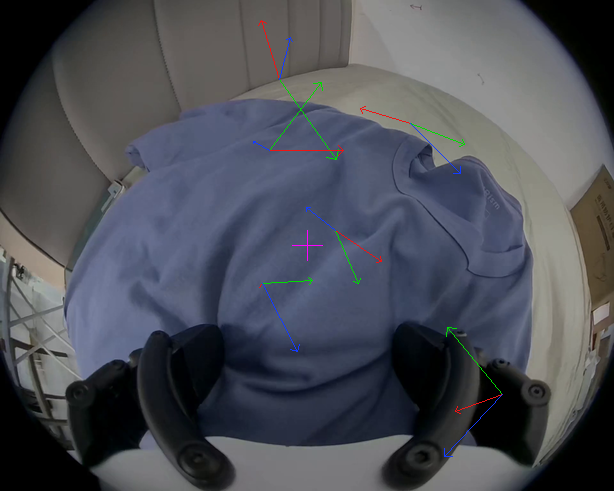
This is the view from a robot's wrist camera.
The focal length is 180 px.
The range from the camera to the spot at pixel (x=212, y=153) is 18.2 centimeters.
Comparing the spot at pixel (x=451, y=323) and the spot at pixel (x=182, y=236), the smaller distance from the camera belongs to the spot at pixel (x=451, y=323).
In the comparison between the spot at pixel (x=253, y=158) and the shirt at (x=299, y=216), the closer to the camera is the shirt at (x=299, y=216).
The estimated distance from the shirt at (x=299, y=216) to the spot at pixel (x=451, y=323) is 16.1 centimeters.
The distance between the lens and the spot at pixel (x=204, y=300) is 12.4 centimeters.
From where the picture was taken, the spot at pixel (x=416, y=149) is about 17.7 centimeters away.
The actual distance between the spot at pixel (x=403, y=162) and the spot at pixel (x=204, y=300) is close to 23.6 centimeters.
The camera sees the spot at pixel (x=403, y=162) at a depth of 17.1 centimeters.
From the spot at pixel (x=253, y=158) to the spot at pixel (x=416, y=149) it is 19.4 centimeters.
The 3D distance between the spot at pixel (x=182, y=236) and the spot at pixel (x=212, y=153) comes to 11.0 centimeters.
